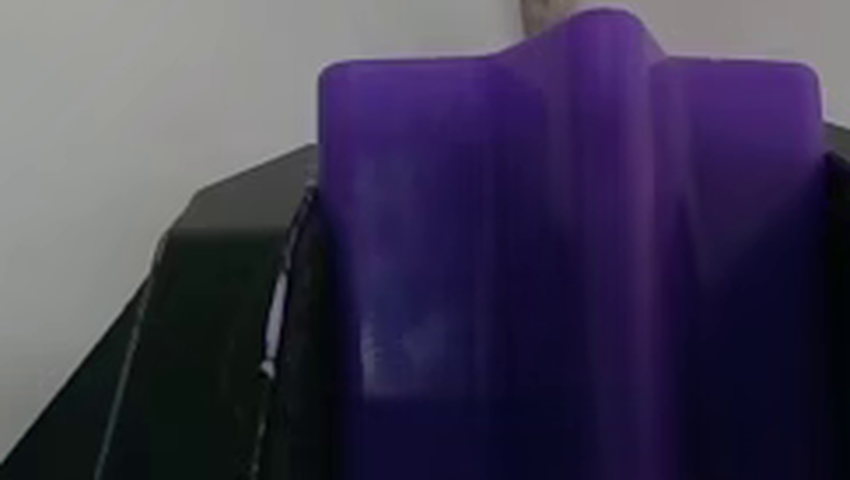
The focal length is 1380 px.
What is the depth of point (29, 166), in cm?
10.1
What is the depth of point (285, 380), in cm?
7.0
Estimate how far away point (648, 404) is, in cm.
7.6
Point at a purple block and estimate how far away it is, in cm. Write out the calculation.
Position in the image: (575, 218)
Edges: (339, 280), (818, 268)
Span in the image = √((818 - 339)² + (280 - 268)²) = 479 px
Actual span ≈ 2.9 cm
Distance = focal length · actual span / span in the image = 1380 · 2.9 / 479 = 8.4 cm
